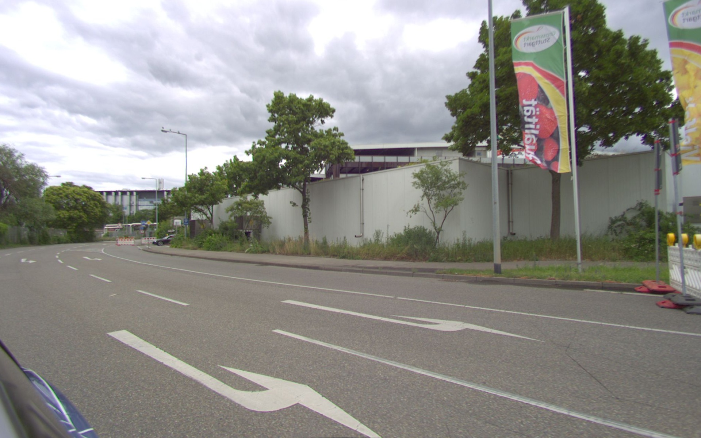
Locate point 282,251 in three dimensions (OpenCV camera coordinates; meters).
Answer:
(-3.70, 1.95, 21.66)

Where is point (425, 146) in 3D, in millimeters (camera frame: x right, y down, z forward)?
(16031, -13797, 72100)

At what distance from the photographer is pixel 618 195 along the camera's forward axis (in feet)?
53.1

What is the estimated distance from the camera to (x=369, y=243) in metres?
20.7

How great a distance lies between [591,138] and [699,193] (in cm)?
790

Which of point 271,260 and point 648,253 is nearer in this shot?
point 648,253

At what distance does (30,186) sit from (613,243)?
72.4 meters

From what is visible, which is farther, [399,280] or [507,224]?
[507,224]

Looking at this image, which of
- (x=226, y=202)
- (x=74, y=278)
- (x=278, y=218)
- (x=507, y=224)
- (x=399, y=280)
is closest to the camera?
(x=399, y=280)

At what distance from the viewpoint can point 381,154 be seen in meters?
79.8

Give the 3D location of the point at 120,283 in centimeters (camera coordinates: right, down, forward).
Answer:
(-690, 197, 1118)

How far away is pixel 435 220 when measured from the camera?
17363mm

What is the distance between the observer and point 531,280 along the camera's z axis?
9.84 metres

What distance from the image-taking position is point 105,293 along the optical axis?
9161 mm

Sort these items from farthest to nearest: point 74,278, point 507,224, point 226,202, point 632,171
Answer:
point 226,202, point 507,224, point 632,171, point 74,278

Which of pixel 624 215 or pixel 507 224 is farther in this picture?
pixel 507 224

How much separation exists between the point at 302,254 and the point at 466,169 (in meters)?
9.59

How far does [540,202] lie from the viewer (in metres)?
18.6

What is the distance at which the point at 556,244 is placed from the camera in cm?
1459

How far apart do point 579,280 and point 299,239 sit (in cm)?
1500

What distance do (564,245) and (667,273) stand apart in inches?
191

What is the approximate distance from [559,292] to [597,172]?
37.1 ft

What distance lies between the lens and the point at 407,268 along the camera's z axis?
13.1 meters
